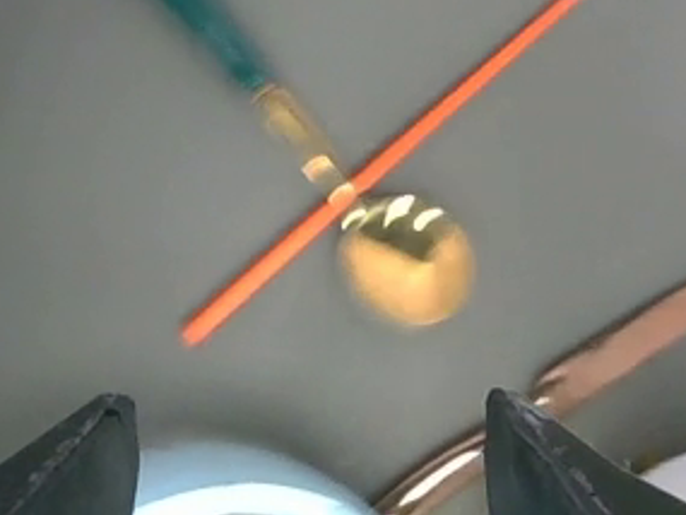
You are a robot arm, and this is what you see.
pixel (374, 70) depth from viewpoint = 13.2 inches
pixel (400, 138) → pixel (436, 205) length = 1.1 inches
pixel (400, 138) camera depth = 13.4 inches
depth of pixel (607, 133) = 14.4 inches
depth of pixel (436, 205) = 13.8 inches
camera-to-pixel (472, 68) distance = 13.7 inches
pixel (648, 299) camera depth = 15.1 inches
